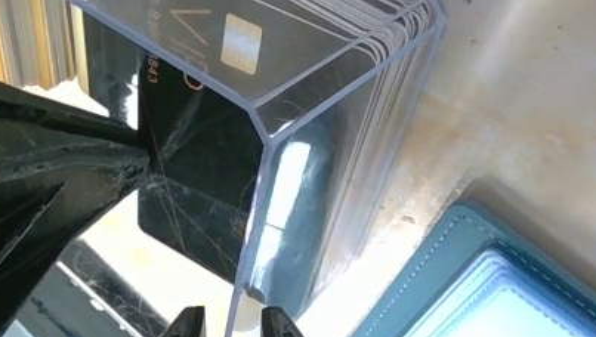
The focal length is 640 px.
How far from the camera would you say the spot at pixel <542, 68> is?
13.4 centimetres

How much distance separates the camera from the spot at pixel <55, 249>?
15.0 centimetres

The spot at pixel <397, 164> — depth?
16.8 centimetres

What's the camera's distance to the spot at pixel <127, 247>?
28.7 centimetres

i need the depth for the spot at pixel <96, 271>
32.3 centimetres

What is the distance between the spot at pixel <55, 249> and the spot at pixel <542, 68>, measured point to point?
11.5 centimetres

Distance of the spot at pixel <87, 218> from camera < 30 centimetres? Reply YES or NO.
YES

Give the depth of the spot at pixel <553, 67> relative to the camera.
13.2 centimetres

